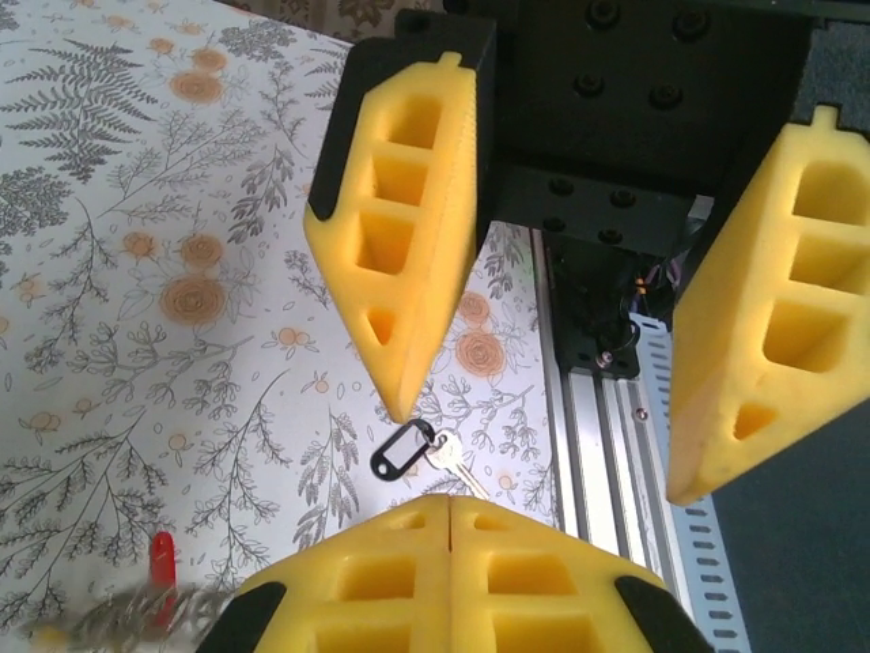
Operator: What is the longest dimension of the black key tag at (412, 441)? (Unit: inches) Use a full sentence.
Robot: The estimate for the length of the black key tag at (412, 441) is 1.9 in.
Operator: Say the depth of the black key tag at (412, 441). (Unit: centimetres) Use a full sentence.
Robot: The range from the camera to the black key tag at (412, 441) is 34.3 cm.
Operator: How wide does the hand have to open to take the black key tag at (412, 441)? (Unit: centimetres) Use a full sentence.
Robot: The span of the black key tag at (412, 441) from edge to edge is 2.2 cm.
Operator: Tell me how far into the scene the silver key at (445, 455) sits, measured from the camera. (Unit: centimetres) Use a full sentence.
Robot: Looking through the camera, the silver key at (445, 455) is about 34.6 cm away.
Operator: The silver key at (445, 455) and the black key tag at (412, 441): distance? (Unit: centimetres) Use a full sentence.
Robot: The vector from the silver key at (445, 455) to the black key tag at (412, 441) has a length of 2.4 cm.
